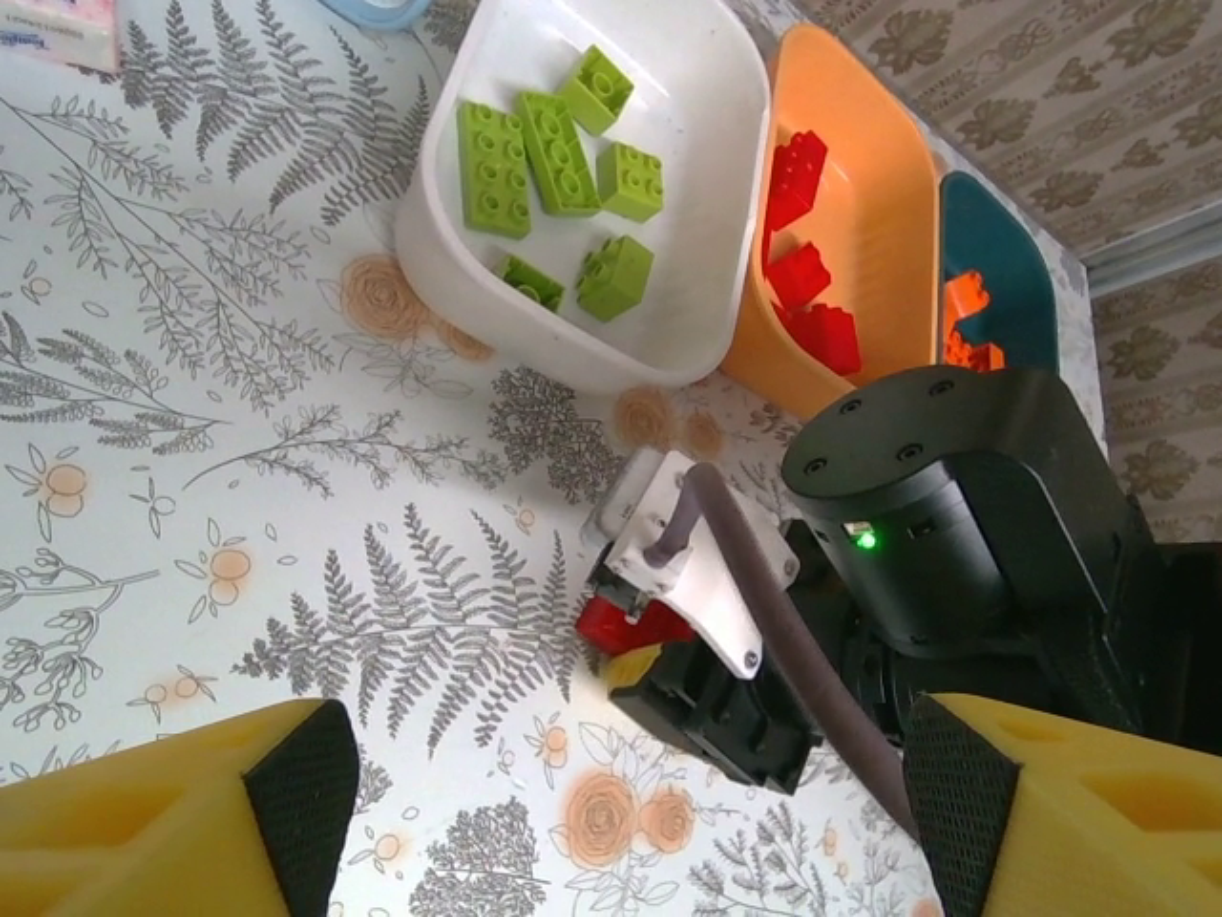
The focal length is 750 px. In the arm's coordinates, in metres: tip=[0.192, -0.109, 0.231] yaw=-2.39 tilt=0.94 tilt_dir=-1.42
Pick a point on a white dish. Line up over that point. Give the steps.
White dish: at (716, 249)
Spot straight below the gripper: (251, 694)
Gap right in the picture ≈ 0.188 m
Gap up in the picture ≈ 0.217 m
Picture right, in the arm's axes = (cos(yaw), sin(yaw)) = (cos(-2.39), sin(-2.39)) = (-0.731, -0.683)
Picture up, in the arm's axes = (-sin(yaw), cos(yaw)) = (0.683, -0.731)
Move = gap right * picture right + gap up * picture up = 0.188 * (-0.731, -0.683) + 0.217 * (0.683, -0.731) = (0.011, -0.287) m
New position = tip + move = (0.192, -0.109) + (0.011, -0.287) = (0.203, -0.396) m
Length of the move = sqrt(0.011^2 + (-0.287)^2) = 0.287 m
Lined up before the move (within 0.02 m)? 0.287 >= 0.02, so no
